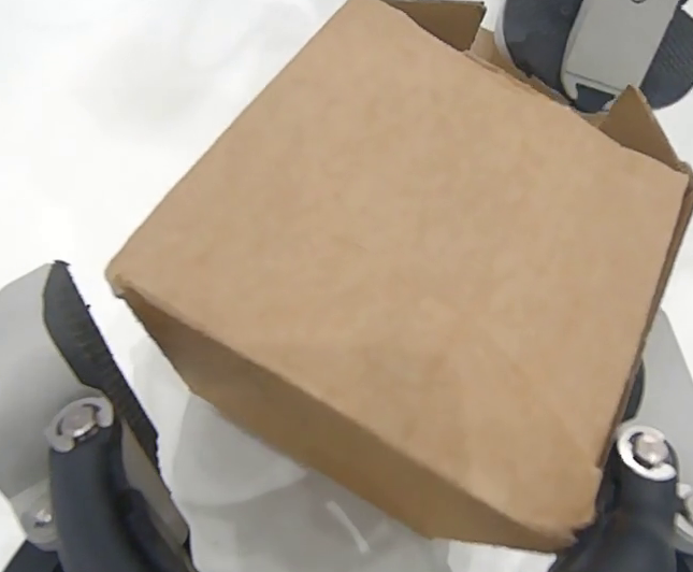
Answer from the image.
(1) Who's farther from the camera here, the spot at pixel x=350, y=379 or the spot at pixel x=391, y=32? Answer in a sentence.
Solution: Given the spot at pixel x=350, y=379 and the spot at pixel x=391, y=32, the farther one from the lens is the spot at pixel x=391, y=32.
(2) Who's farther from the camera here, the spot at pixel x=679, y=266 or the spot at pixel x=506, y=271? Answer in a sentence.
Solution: Given the spot at pixel x=679, y=266 and the spot at pixel x=506, y=271, the farther one from the lens is the spot at pixel x=679, y=266.
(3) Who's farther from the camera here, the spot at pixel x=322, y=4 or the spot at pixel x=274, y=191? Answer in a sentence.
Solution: Given the spot at pixel x=322, y=4 and the spot at pixel x=274, y=191, the farther one from the lens is the spot at pixel x=322, y=4.
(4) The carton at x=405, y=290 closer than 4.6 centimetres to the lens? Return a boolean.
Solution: False
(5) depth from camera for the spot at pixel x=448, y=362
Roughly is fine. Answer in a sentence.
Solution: From where the picture was taken, the spot at pixel x=448, y=362 is about 9 centimetres away.
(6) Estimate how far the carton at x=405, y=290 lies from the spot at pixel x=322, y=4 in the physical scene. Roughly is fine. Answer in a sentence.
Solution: The distance of the spot at pixel x=322, y=4 from the carton at x=405, y=290 is about 18 centimetres.
